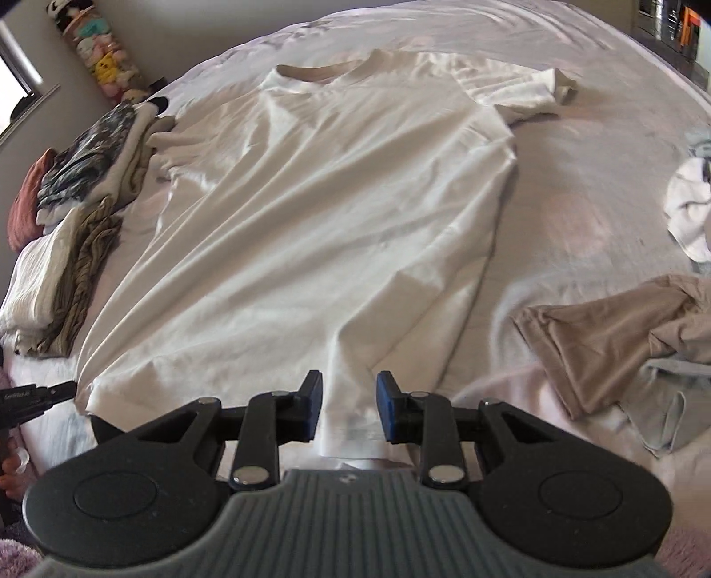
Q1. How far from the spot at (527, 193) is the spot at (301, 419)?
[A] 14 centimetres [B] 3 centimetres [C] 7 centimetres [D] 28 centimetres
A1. D

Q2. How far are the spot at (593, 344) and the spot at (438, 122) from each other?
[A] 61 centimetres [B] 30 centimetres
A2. B

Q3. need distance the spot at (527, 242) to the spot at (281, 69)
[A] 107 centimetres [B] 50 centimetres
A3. B

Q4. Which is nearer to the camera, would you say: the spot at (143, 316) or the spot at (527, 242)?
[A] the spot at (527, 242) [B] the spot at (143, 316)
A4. A

